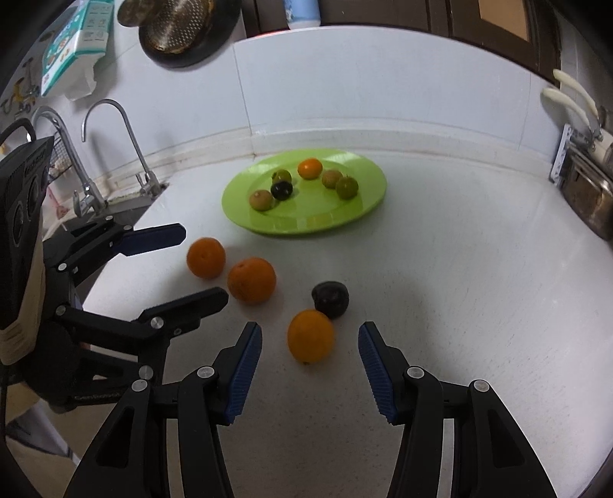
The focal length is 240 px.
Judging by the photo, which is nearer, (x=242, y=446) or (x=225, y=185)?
(x=242, y=446)

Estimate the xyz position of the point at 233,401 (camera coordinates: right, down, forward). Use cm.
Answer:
(-2.6, 4.8, 6.8)

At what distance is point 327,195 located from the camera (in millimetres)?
287

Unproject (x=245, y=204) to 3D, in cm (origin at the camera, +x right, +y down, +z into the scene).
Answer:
(-8.1, -7.3, 28.0)

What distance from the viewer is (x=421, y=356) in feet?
0.488

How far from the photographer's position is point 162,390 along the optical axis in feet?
0.212

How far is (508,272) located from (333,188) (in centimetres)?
23.4

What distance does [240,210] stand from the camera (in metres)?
0.269

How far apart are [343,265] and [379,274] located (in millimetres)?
34

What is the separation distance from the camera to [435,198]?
274 mm

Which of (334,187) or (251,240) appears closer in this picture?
(251,240)

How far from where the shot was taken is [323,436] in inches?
4.75

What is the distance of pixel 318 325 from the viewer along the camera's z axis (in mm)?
148

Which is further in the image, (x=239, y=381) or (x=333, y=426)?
(x=333, y=426)

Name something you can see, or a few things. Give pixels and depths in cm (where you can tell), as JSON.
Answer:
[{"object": "pan", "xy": [184, 27]}, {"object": "dark plum", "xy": [330, 299], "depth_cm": 16.6}, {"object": "green plate", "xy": [364, 199], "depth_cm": 25.5}]

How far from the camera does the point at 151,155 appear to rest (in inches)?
17.07

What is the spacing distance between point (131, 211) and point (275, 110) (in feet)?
1.204

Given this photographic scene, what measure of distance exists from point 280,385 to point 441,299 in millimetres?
147
